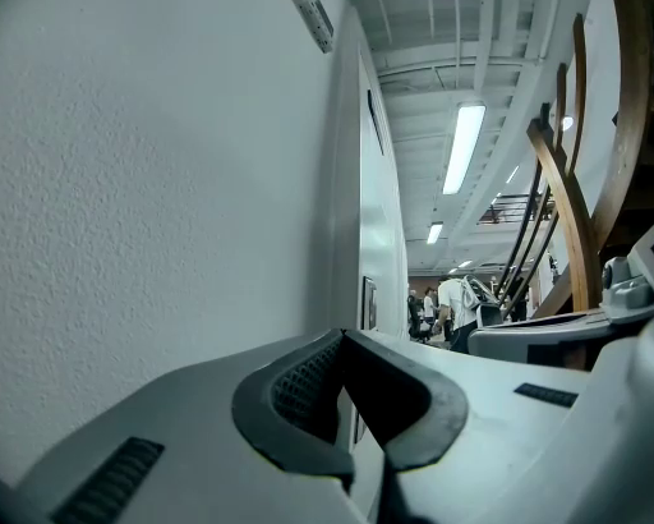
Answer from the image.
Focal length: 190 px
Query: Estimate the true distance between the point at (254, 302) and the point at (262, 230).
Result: I get 0.045 m.
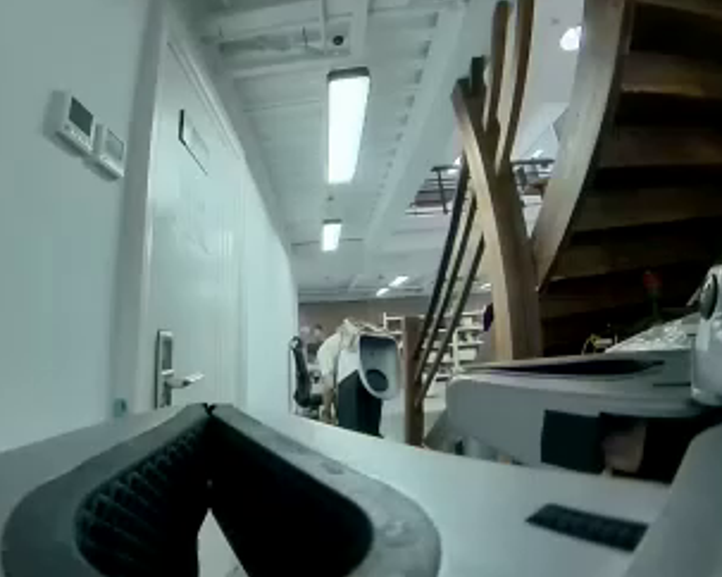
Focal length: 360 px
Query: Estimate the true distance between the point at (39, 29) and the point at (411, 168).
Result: I get 3.022 m.
